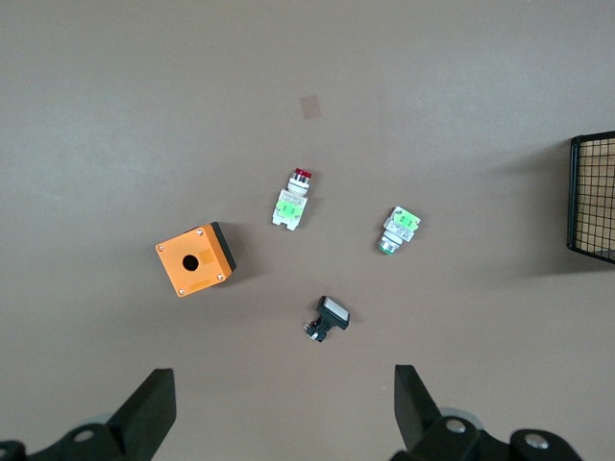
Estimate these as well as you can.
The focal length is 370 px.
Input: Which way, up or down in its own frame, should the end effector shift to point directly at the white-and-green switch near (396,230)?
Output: Up
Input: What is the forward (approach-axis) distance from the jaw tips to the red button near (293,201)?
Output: 0.349 m
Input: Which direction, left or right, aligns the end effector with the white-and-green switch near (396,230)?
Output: Right
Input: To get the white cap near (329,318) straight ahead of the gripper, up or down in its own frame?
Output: Down
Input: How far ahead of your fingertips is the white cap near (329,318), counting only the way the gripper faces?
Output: 0.355 m
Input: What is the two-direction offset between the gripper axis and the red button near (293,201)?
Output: Left: 0.013 m / up: 0.077 m
